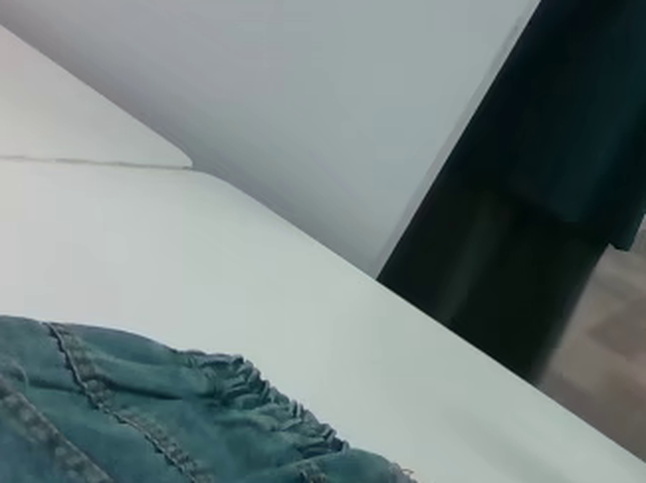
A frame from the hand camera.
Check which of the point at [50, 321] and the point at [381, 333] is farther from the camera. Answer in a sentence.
As for the point at [50, 321] and the point at [381, 333], the farther away is the point at [381, 333].
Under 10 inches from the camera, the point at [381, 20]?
No.
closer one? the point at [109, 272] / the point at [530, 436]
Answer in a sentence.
Weighing the point at [109, 272] against the point at [530, 436] for camera distance, the nearer is the point at [109, 272].
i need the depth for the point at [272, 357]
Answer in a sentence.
From where the picture was taken, the point at [272, 357] is about 23.6 inches away.
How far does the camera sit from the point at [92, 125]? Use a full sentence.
The distance between the camera and the point at [92, 125] comes out to 32.5 inches.
